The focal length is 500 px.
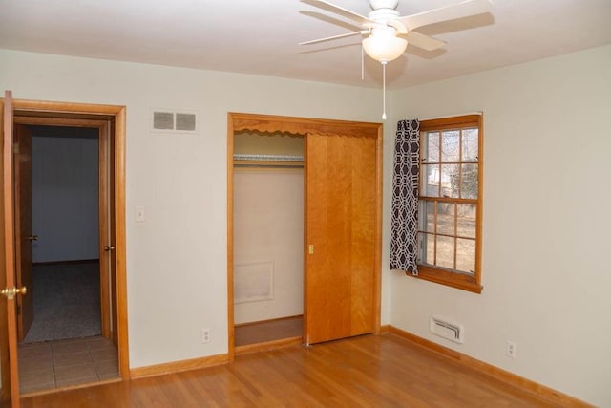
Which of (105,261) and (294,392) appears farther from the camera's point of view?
(105,261)

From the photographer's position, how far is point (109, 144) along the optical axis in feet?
14.8

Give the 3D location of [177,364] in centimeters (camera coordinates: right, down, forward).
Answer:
(-106, 133, 414)

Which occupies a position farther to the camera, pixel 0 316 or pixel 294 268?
pixel 294 268

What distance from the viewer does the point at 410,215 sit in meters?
4.68

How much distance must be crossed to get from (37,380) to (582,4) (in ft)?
14.3

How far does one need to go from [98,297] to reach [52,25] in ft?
14.6

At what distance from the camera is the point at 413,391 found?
3.75 meters

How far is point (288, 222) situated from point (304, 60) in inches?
84.3

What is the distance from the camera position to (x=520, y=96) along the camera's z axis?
3811mm

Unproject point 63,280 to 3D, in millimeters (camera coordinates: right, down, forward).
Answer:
(-3667, 1157, 7578)

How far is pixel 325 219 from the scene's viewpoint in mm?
4773

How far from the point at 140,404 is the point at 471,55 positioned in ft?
11.1

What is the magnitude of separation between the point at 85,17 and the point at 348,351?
343 centimetres

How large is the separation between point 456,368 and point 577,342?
1046mm

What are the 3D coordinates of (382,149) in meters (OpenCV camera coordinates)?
(0.77, -0.55, 5.03)

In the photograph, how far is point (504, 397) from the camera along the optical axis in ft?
12.0

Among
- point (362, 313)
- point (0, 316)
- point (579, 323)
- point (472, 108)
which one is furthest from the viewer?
point (362, 313)

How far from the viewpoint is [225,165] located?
14.0 ft

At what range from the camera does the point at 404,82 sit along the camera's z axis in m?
4.59

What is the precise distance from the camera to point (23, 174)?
482 centimetres

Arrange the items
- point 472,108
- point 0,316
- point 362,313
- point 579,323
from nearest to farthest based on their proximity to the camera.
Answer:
point 0,316
point 579,323
point 472,108
point 362,313

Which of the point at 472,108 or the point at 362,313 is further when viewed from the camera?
the point at 362,313
